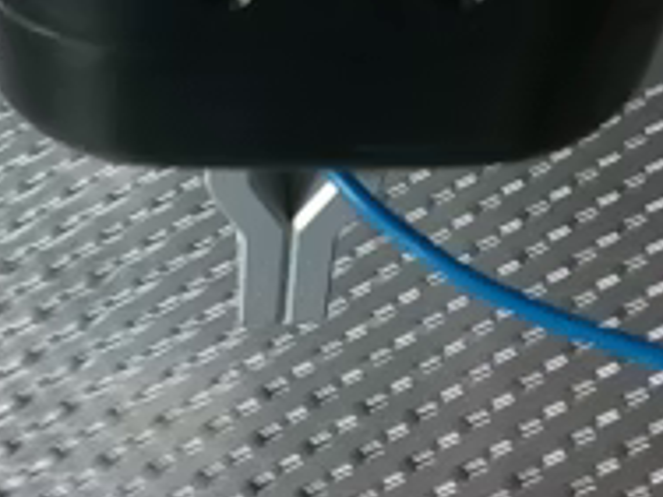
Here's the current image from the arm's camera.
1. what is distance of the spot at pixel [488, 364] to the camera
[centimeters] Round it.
44 centimeters
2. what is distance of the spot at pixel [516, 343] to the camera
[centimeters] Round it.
45 centimeters
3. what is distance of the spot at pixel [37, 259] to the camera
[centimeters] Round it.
46 centimeters
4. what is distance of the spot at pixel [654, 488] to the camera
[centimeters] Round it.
43 centimeters
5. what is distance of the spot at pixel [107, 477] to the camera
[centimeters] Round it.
42 centimeters
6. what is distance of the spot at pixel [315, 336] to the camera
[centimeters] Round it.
45 centimeters
